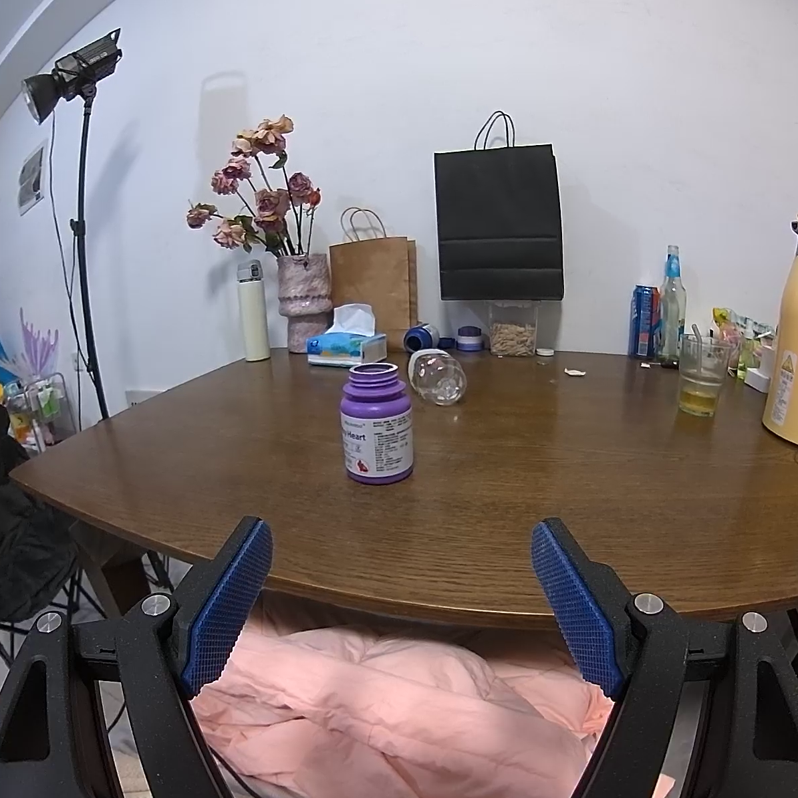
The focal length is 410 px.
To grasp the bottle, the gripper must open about 0.063 meters.
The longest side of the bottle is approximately 0.111 meters.
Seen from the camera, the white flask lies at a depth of 0.913 meters.
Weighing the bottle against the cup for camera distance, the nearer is the bottle.
